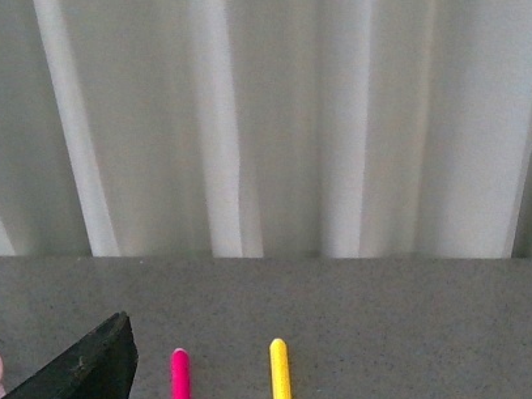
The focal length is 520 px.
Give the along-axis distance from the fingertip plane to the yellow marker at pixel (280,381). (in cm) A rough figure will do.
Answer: Estimated 25 cm.
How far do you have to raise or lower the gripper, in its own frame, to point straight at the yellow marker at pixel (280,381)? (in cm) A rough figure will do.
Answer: You'd move 29 cm down.
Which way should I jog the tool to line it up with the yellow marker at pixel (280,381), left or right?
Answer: Left, as far as I can tell.
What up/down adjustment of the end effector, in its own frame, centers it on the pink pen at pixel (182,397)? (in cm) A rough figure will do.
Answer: The gripper should go 29 cm down.
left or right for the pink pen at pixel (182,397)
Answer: From what I can see, left.
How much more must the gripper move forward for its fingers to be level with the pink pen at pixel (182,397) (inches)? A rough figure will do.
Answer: 9 in ahead.
